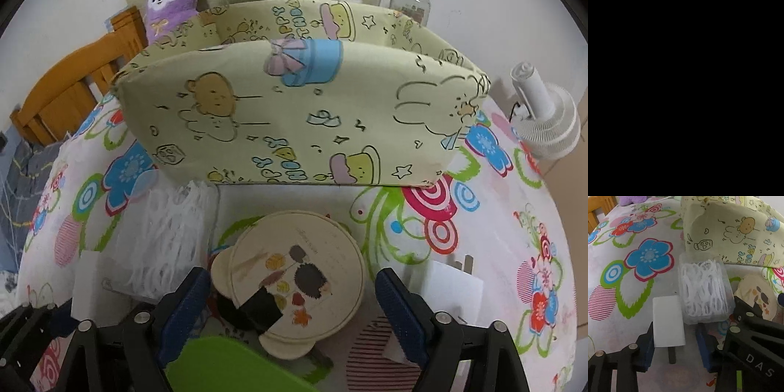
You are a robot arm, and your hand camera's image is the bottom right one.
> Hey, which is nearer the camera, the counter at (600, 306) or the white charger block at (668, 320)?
That would be the white charger block.
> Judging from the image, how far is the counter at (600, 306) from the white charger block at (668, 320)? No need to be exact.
I get 11 cm.
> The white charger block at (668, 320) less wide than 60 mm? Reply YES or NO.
YES.
